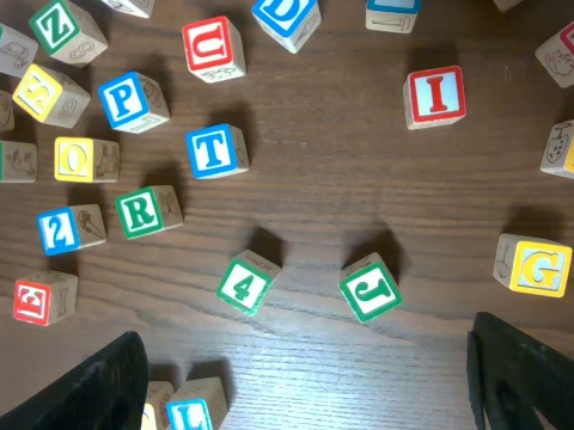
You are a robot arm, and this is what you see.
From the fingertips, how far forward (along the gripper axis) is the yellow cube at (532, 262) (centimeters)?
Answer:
11.9
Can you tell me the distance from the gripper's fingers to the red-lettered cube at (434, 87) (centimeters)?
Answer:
18.6
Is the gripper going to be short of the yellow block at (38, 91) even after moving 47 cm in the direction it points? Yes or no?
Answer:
No.
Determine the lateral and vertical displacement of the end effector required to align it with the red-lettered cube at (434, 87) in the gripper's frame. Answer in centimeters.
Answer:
7.9 right, 4.4 up
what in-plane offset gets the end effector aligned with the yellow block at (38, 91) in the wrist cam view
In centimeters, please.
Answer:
17.9 left, 3.8 up
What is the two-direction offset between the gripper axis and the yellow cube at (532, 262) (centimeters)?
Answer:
13.5 right, 4.7 down
